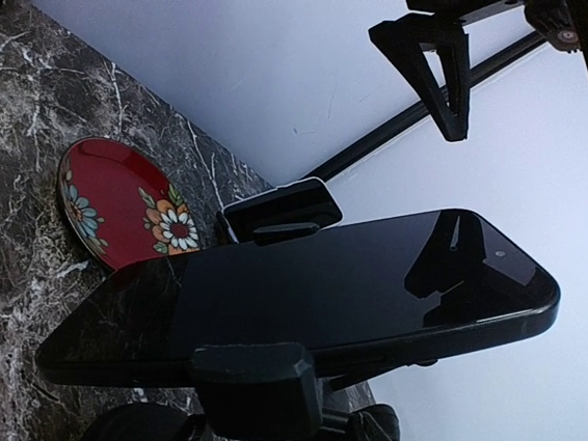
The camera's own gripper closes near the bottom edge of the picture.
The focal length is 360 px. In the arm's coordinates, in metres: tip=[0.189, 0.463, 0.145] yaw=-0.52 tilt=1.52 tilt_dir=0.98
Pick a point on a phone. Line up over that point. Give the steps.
Phone: at (381, 295)
Spot straight below the gripper: (279, 430)
Error right in the picture ≈ -0.018 m (measured parallel to the ground, though from here the point appears right of the landing spot)
Error up in the picture ≈ 0.013 m
Picture right, in the arm's axes = (cos(yaw), sin(yaw)) = (cos(-0.52), sin(-0.52)) = (0.868, -0.497)
Picture up, in the arm's axes = (-sin(yaw), cos(yaw)) = (0.497, 0.868)
Move = error right × picture right + error up × picture up = -0.018 × (0.868, -0.497) + 0.013 × (0.497, 0.868) = (-0.009, 0.020) m
Goal = tip + move = (0.189, 0.463) + (-0.009, 0.020) = (0.180, 0.483) m
Distance to move = √((-0.009)² + 0.020²) = 0.022 m
Lined up to begin with (within 0.02 m)? 0.022 ≥ 0.02, so no
